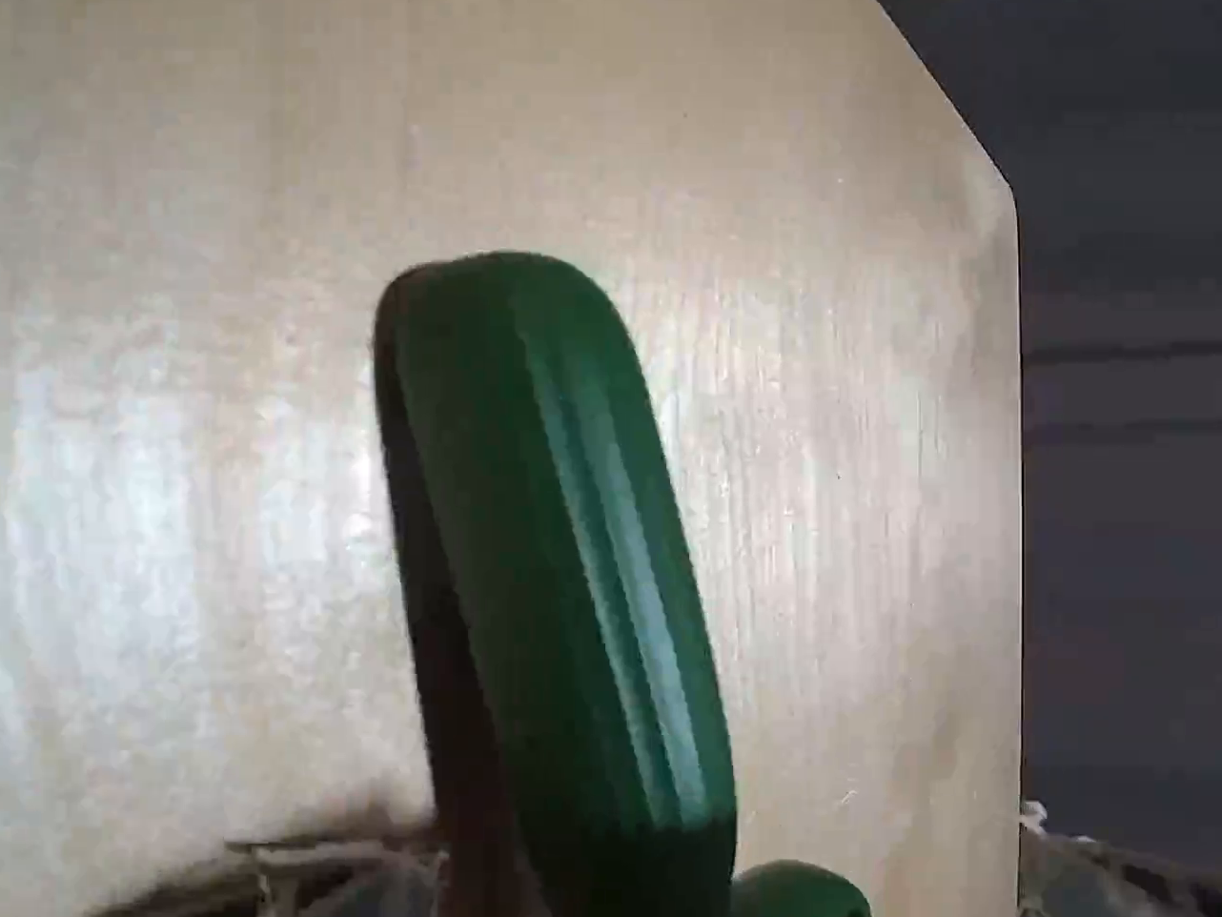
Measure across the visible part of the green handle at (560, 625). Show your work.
Physical size ≈ 2.8 cm
Opposite edges: (470, 651), (695, 587)
Apparent size = sqrt((695 - 470)^2 + (651 - 587)^2) = 234 px
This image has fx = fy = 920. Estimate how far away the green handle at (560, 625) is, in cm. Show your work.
Distance = focal length * physical size / apparent size = 920 * 2.8 / 234 = 11.0 cm
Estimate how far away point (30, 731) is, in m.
0.075
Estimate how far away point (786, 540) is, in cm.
21.9
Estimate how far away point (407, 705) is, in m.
0.116
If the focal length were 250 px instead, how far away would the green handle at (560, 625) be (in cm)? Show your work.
Distance = focal length * physical size / apparent size = 250 * 2.8 / 234 = 3.0 cm
